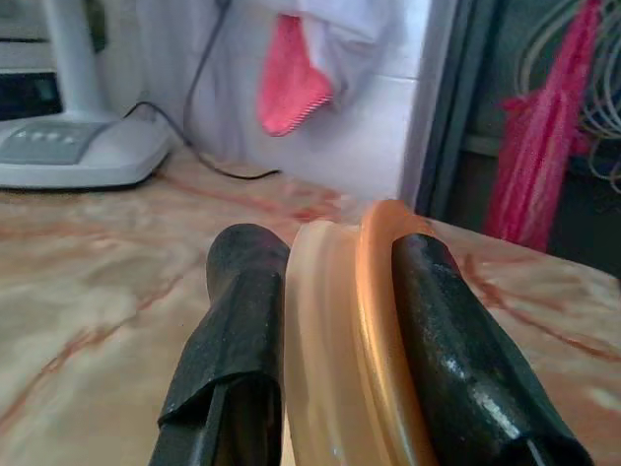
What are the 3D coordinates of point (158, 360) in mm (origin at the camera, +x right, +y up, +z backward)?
(-104, -87, -272)

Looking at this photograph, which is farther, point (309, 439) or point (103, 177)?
point (103, 177)

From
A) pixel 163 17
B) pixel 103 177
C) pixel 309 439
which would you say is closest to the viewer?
pixel 309 439

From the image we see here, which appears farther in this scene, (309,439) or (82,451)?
(82,451)

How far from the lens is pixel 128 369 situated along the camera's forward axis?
0.263 m

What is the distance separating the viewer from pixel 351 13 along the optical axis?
0.513 metres

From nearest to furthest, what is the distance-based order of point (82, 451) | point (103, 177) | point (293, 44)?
point (82, 451) → point (103, 177) → point (293, 44)

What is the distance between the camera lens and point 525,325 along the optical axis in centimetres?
32.4

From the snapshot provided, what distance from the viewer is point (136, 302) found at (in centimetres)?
32.3

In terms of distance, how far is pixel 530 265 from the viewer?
41.2cm

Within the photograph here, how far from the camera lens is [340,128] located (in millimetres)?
639

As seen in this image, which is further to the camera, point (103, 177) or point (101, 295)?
point (103, 177)

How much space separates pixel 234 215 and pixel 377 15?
32.8 centimetres

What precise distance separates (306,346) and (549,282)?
39.1 centimetres

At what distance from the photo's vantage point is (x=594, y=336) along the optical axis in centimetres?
31.4

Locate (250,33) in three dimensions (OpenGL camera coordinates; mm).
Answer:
(-98, 329, -650)

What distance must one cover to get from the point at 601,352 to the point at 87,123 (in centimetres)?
63.8

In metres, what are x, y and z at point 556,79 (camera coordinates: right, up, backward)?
(0.291, 0.182, -0.464)

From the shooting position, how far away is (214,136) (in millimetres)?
705

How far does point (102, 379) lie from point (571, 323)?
0.358 meters

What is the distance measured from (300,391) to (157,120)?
78.1 cm

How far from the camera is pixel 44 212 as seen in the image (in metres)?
0.446

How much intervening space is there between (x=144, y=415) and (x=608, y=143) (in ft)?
1.999
